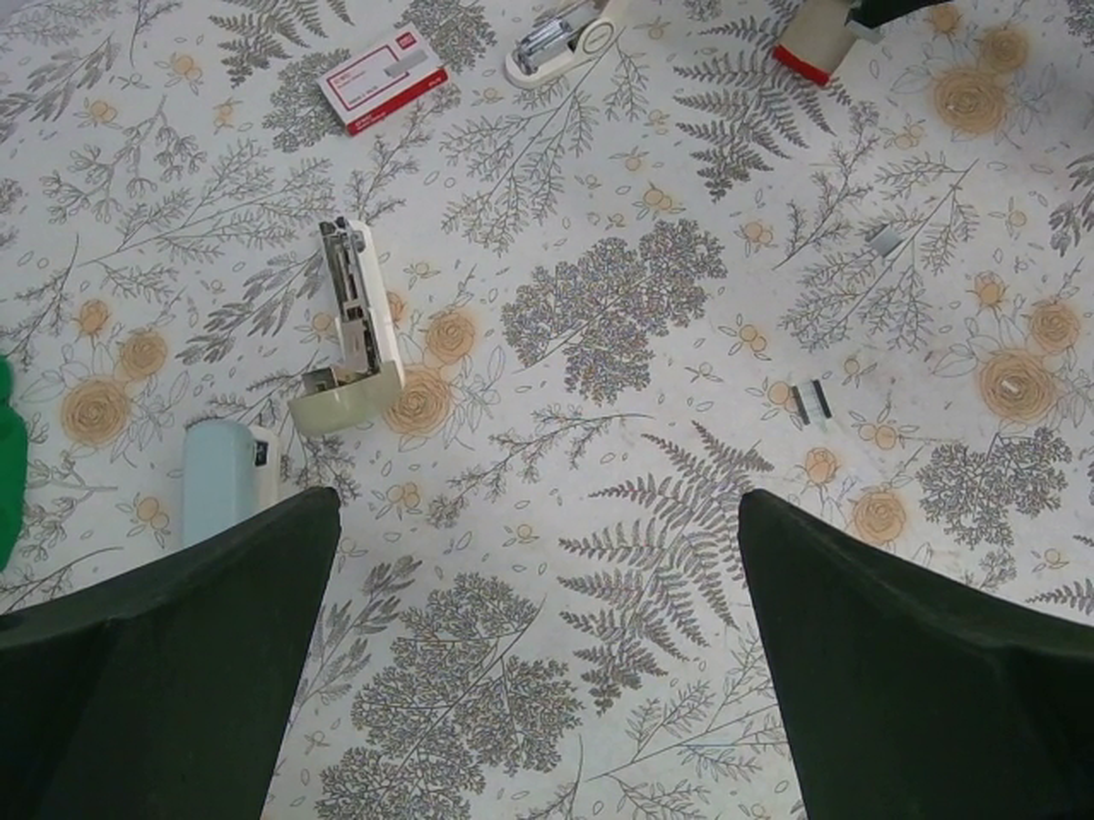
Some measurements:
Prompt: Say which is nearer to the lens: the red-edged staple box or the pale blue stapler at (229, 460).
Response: pale blue stapler

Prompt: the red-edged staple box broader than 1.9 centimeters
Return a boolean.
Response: true

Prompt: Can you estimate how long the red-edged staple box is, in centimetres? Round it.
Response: 7

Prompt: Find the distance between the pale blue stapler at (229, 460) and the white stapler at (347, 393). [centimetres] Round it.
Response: 10

